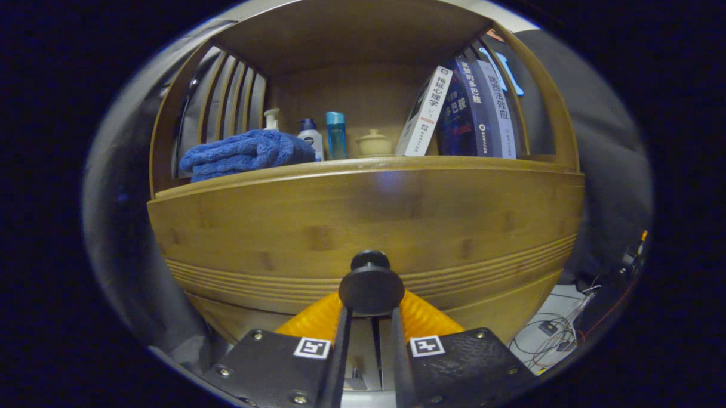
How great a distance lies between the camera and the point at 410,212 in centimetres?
14.2

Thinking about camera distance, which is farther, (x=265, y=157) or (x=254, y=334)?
(x=265, y=157)

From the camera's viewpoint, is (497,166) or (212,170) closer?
(497,166)

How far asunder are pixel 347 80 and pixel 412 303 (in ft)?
1.90

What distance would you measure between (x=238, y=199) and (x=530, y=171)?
0.27 meters

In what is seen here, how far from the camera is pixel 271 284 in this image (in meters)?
0.15

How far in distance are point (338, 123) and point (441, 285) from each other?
38.6cm

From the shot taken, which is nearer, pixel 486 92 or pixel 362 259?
pixel 362 259

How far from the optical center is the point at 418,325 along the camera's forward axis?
8.6 centimetres

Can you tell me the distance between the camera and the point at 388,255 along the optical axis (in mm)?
147

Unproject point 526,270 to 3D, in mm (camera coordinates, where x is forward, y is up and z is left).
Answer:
(151, -84, -186)

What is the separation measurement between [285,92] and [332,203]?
51.8cm

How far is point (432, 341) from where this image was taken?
61 mm

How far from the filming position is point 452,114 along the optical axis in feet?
1.13

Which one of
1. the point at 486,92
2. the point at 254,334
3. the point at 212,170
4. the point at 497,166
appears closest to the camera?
the point at 254,334

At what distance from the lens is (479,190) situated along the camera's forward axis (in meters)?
0.14

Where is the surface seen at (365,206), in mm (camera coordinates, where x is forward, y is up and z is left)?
(141, -2, -1)

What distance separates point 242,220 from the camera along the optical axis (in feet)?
0.47

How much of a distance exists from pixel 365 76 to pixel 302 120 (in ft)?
0.78

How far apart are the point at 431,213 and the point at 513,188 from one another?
85mm

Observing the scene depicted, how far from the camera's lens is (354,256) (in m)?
0.14

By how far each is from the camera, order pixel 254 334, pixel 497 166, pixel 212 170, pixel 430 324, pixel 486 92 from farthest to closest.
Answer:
pixel 486 92
pixel 212 170
pixel 497 166
pixel 430 324
pixel 254 334

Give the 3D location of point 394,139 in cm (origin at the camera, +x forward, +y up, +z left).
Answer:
(47.1, 18.9, -8.0)
